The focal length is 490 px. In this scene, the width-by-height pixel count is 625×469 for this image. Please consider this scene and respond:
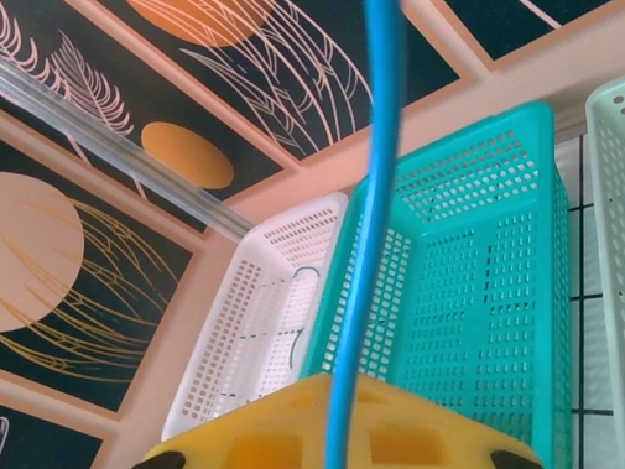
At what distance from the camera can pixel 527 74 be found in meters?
0.52

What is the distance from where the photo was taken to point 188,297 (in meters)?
0.93

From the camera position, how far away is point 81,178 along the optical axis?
33.64 inches

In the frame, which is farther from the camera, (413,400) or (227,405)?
(227,405)

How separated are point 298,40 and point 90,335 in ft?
1.90

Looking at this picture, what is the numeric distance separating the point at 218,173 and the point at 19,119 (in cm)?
33.5

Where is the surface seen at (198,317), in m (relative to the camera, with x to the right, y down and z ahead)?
(-0.215, 0.156, 0.936)

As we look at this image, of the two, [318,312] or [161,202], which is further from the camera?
[161,202]

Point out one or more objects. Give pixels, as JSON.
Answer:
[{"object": "thin blue cable", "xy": [371, 165]}]

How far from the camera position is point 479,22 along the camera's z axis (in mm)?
490

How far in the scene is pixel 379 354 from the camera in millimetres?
544

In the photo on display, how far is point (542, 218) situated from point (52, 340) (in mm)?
734

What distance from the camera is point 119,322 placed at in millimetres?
846

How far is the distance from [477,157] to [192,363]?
0.48 meters

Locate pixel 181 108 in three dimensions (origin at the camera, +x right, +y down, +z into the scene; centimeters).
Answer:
(-20.4, -19.7, 76.1)

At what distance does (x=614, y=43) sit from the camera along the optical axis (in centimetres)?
46.4

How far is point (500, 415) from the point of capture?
42.8 centimetres

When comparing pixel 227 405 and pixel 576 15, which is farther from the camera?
pixel 227 405
